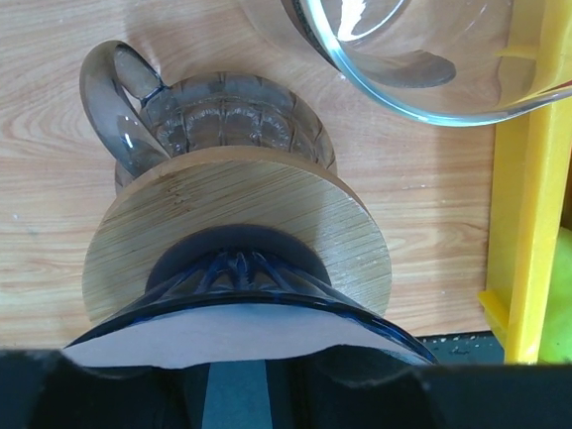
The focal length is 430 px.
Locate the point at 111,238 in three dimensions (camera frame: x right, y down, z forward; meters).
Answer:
(-0.051, 0.007, 0.120)

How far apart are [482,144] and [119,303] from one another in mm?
205

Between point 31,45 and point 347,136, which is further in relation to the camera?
point 347,136

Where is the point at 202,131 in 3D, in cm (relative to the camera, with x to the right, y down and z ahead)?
(-3.1, -3.1, 15.6)

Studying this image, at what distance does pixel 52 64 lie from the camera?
7.57 inches

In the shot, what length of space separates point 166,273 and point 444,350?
256 millimetres

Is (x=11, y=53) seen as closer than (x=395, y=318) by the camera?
Yes

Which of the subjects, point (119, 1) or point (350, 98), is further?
point (350, 98)

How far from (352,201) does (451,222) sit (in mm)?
161

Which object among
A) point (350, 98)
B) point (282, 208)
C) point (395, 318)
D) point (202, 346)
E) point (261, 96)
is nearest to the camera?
point (202, 346)

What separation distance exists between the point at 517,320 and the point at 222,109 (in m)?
0.182

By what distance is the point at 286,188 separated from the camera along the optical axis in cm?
12.0

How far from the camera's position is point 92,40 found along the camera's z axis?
190 millimetres

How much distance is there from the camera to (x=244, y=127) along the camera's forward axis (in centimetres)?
16.1

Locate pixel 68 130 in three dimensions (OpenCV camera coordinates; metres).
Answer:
(-0.110, -0.043, 0.207)

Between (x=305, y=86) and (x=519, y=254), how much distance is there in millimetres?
129

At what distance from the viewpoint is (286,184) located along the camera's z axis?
119 millimetres

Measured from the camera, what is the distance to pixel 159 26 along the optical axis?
0.629 ft

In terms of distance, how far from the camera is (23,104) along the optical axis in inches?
7.80

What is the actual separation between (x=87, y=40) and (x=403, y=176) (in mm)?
177

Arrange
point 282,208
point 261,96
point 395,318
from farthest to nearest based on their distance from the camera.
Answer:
point 395,318
point 261,96
point 282,208

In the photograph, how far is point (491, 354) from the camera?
322 mm

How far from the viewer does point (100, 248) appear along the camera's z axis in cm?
12.2
